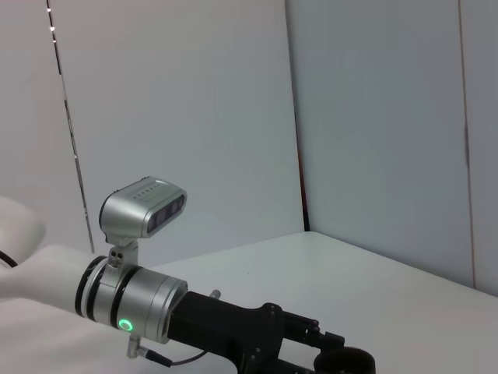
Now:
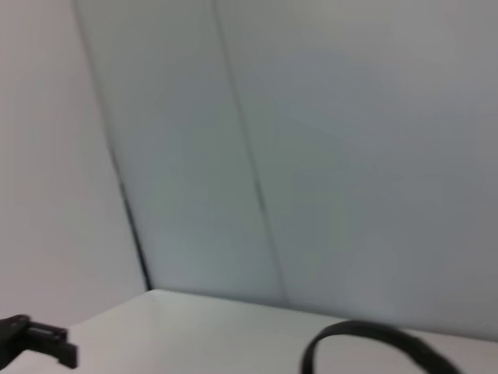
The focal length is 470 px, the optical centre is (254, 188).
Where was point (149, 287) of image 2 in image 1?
[306, 228]
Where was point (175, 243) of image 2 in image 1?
[344, 188]
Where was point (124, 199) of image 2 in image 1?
[297, 132]
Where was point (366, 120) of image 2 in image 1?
out of view
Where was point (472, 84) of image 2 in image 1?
out of view
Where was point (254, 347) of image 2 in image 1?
[427, 323]
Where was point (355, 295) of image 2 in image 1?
out of view
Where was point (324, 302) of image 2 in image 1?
out of view
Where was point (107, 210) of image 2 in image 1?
[279, 141]
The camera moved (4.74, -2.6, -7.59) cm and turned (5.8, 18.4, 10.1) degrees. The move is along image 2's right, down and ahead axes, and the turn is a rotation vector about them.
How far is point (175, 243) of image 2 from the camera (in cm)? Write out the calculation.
Same point in image 1: (344, 188)
Lens distortion: small
With the camera's turn undone = (344, 188) rotated by (-5.8, -18.4, -10.1) degrees = (195, 233)
Disparity in x = 195 - 175 = 20 px
Pixels from centre = 195 - 254 = -59 px
Depth = (focal length · move right - pixels from centre · move ahead) / disparity = (470 · 4.74 - (-59) · (-7.59)) / 20 = (2227.8 - 447.81) / 20 = 1779.99 / 20 = 89.0 cm
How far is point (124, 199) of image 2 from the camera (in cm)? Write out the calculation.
Same point in image 1: (297, 132)
Lens distortion: small
With the camera's turn undone = (297, 132) rotated by (-5.8, -18.4, -10.1) degrees = (138, 186)
Disparity in x = 138 - 124 = 14 px
Pixels from centre = 138 - 254 = -116 px
Depth = (focal length · move right - pixels from centre · move ahead) / disparity = (470 · 4.74 - (-116) · (-7.59)) / 14 = (2227.8 - 880.44) / 14 = 1347.36 / 14 = 96.2 cm
